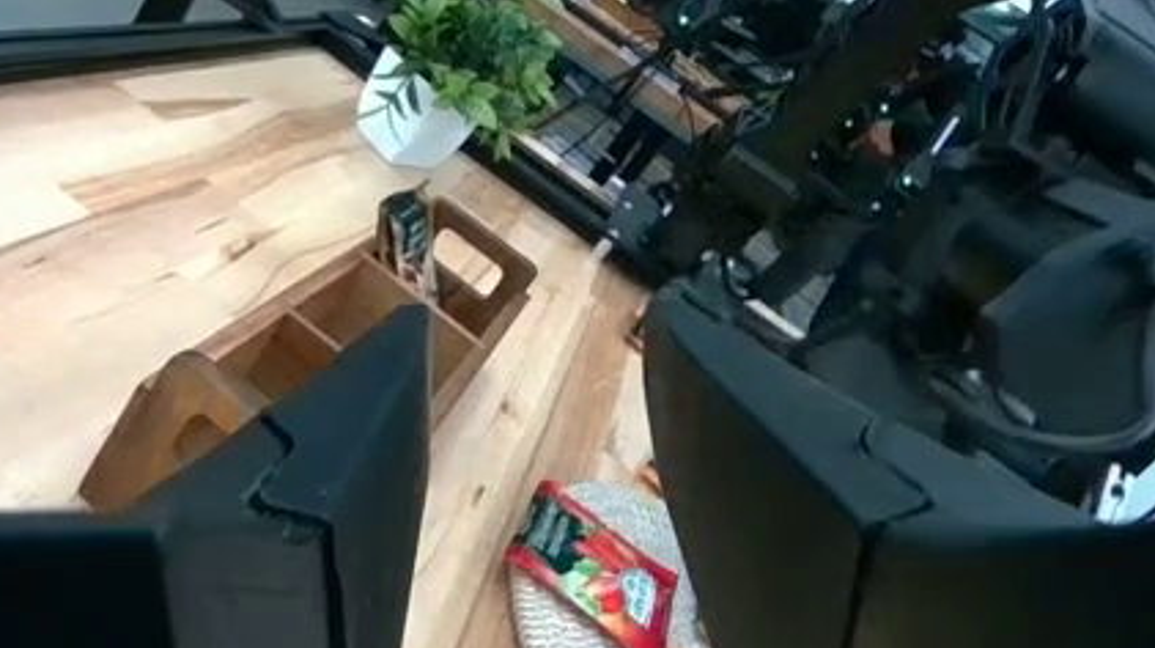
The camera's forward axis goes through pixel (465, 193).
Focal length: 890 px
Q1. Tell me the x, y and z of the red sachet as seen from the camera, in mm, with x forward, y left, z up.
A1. [371, -45, -149]

